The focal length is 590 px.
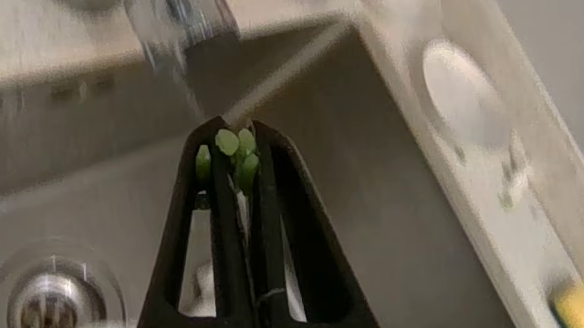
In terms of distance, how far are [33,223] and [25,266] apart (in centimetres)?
3.6

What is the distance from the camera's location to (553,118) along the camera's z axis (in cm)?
54.9

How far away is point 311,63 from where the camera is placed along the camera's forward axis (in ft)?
1.71

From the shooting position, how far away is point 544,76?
21.69 inches

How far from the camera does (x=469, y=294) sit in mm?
510

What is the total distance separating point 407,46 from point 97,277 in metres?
0.33

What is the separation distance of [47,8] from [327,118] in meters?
0.30

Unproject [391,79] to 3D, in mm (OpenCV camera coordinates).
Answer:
(78, -69, 502)

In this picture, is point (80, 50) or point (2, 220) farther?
point (2, 220)

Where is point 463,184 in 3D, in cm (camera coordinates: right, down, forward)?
(13.3, 1.6, 49.8)

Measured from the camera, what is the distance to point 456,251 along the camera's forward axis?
51.0cm

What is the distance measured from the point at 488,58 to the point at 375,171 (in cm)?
14.6

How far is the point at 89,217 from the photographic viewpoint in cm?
49.1

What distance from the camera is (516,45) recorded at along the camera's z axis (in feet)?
1.81

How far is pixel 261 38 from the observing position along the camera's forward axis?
0.43 metres

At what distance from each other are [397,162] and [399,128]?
0.098 ft

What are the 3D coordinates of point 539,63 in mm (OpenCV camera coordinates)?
(209, -87, 550)

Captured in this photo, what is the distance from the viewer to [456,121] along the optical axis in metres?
0.51

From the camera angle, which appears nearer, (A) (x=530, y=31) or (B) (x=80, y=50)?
(B) (x=80, y=50)

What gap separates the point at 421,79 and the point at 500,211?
0.420 ft
